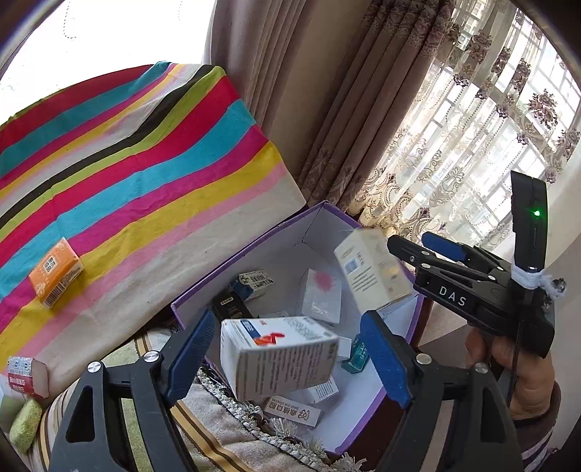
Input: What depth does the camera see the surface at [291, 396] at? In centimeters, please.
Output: Close to 27.3 cm.
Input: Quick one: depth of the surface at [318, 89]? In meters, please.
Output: The camera is 0.720 m from the surface at [318, 89].
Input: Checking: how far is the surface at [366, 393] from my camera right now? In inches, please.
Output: 9.4 in or so.
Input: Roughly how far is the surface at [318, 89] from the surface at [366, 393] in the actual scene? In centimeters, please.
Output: My estimate is 96.3 cm.
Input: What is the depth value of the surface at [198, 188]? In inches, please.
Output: The camera is 12.4 in from the surface at [198, 188].
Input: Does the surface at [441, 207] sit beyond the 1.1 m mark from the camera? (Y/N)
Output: N
